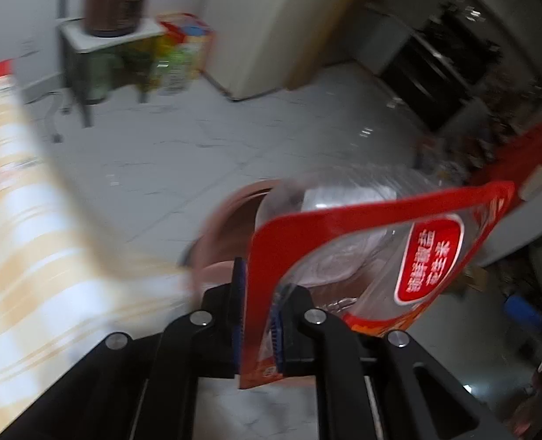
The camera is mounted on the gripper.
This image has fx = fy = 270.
The pink basin @ (220, 225) or the surface at (180, 231): which one is farther away from the camera? Answer in a sentence. The farther one is the surface at (180, 231).
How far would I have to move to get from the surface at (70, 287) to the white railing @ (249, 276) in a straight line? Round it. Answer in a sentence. I don't see any white railing in this image.
